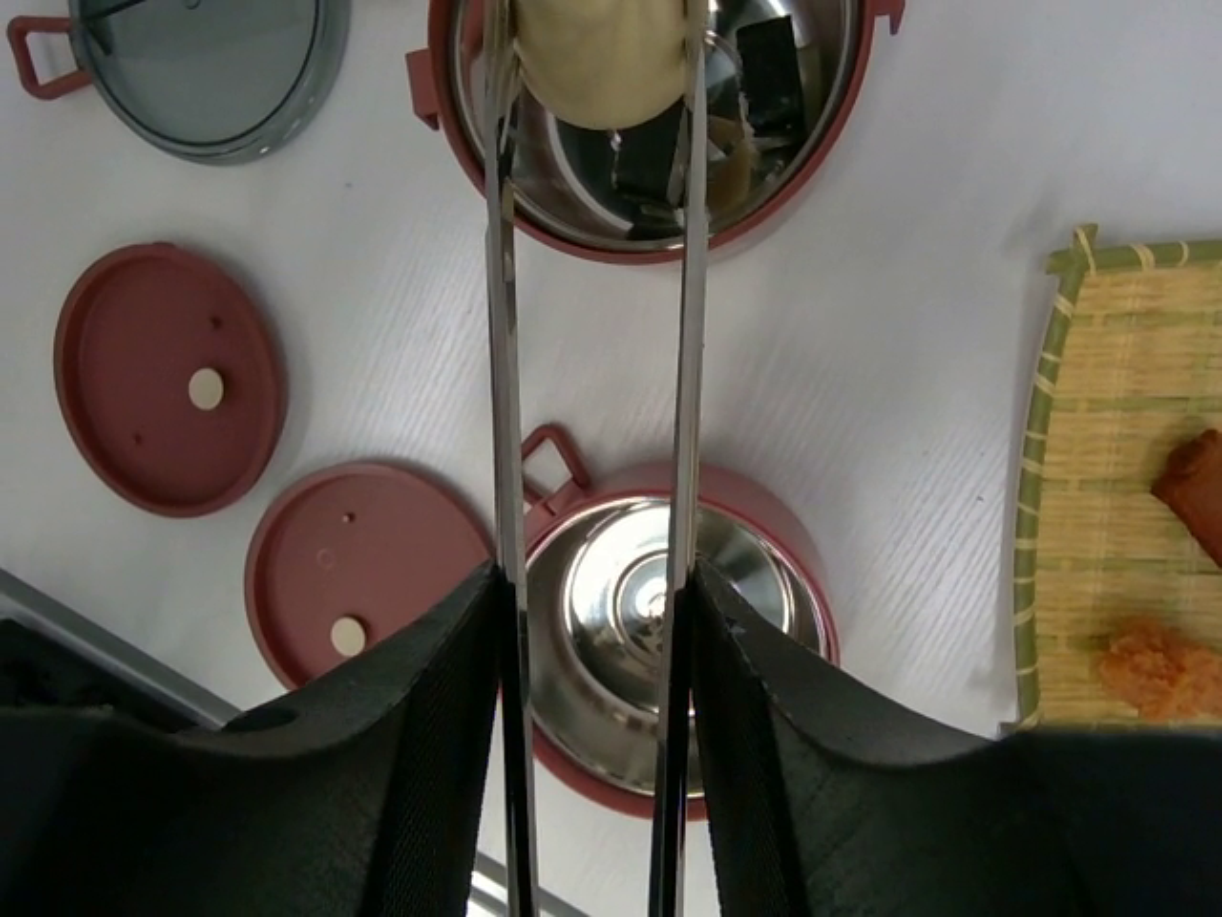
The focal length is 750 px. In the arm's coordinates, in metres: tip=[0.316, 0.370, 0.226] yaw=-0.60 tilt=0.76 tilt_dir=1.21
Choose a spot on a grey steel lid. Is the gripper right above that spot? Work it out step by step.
Grey steel lid: pixel (214, 81)
Spot straight below the gripper: (693, 449)
Error right in the picture ≈ -0.233 m
Error up in the picture ≈ 0.173 m
Picture right, in the arm's axes = (cos(yaw), sin(yaw)) = (cos(-0.60), sin(-0.60)) = (0.825, -0.565)
Picture up, in the arm's axes = (-sin(yaw), cos(yaw)) = (0.565, 0.825)
Move = error right * picture right + error up * picture up = -0.233 * (0.825, -0.565) + 0.173 * (0.565, 0.825) = (-0.094, 0.274) m
Goal = tip + move = (0.316, 0.370) + (-0.094, 0.274) = (0.222, 0.644) m
Distance to move = sqrt((-0.094)^2 + 0.274^2) = 0.290 m
Lined up (within 0.02 m)? 0.290 >= 0.02, so no
